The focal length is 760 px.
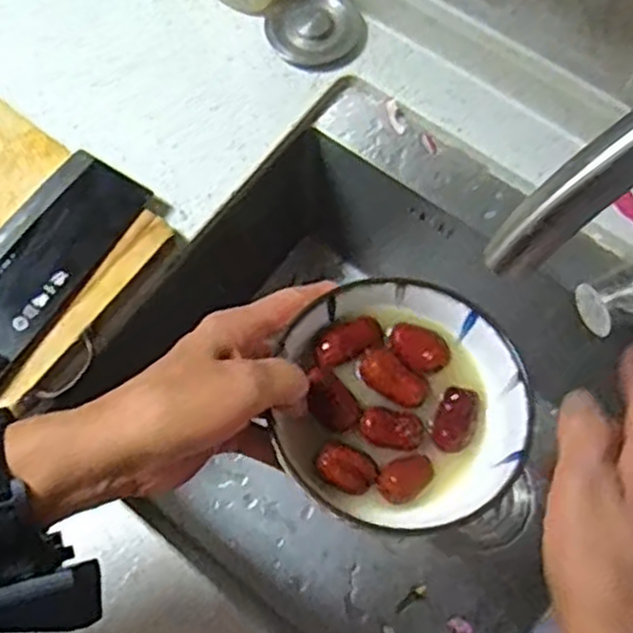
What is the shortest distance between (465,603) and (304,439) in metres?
0.397

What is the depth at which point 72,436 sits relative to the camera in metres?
0.342

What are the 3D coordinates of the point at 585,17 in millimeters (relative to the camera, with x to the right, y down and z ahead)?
(198, -222, 581)

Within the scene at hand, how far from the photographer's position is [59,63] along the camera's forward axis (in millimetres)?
668

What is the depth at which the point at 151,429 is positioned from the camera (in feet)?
1.132

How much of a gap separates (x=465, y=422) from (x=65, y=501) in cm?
21.9

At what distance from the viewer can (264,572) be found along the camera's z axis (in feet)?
2.438

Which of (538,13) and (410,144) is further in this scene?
(410,144)

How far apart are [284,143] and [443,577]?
1.413 feet

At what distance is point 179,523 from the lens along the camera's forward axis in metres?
0.748

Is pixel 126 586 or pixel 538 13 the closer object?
pixel 126 586

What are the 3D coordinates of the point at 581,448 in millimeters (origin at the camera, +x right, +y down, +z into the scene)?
(128, 64, 381)

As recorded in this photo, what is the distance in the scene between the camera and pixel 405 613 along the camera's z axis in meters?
0.726

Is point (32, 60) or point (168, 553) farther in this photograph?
point (32, 60)

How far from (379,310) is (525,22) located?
314mm

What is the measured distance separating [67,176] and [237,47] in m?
0.198

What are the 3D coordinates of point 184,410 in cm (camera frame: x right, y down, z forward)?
(-6.2, 4.4, 34.8)

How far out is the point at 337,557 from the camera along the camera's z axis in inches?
29.18

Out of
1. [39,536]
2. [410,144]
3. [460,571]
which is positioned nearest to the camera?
[39,536]

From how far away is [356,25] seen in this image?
677 mm

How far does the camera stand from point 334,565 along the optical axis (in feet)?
2.424

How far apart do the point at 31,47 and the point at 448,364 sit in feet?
1.610

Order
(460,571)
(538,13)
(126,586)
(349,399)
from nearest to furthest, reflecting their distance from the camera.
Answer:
(349,399), (126,586), (538,13), (460,571)
